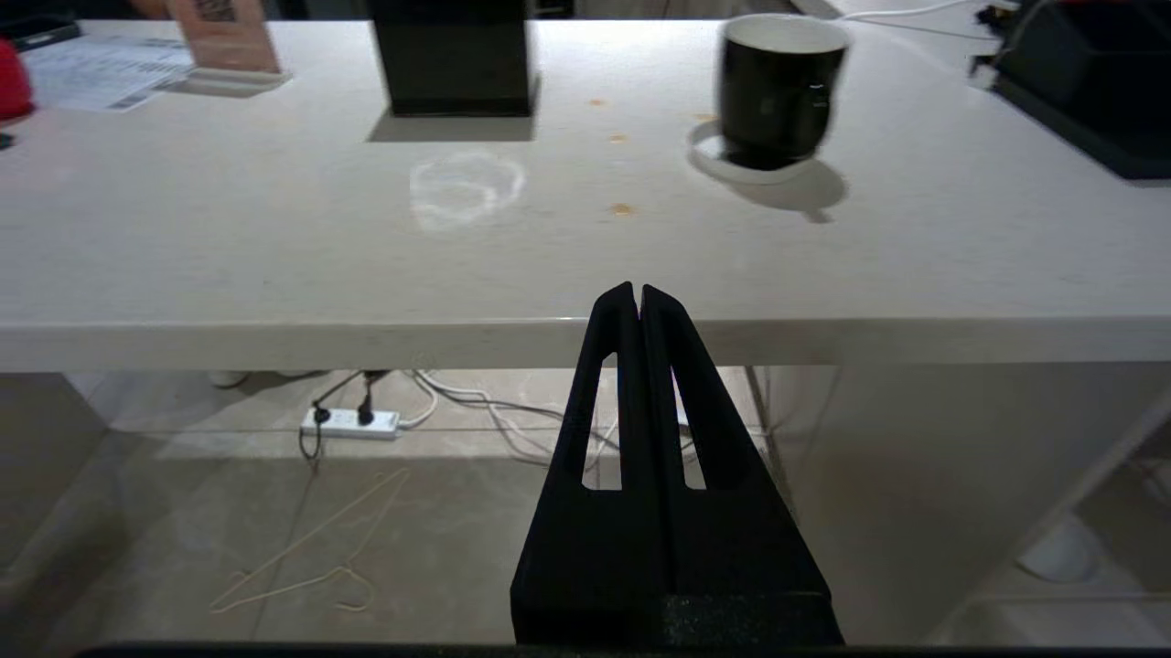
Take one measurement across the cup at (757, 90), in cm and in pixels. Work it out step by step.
True size: about 8.0 cm
Edges: (717, 87), (831, 98)
Size in the image = sqrt((831 - 717)^2 + (98 - 87)^2) = 115 px
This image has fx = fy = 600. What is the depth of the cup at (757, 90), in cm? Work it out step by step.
Distance from the camera = focal length * true size / size in the image = 600 * 8.0 / 115 = 41.7 cm
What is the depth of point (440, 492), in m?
1.227
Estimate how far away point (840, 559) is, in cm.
90.0
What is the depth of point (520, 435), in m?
1.322
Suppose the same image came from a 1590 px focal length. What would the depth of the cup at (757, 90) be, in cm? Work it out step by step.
Distance from the camera = focal length * true size / size in the image = 1590 * 8.0 / 115 = 110.6 cm
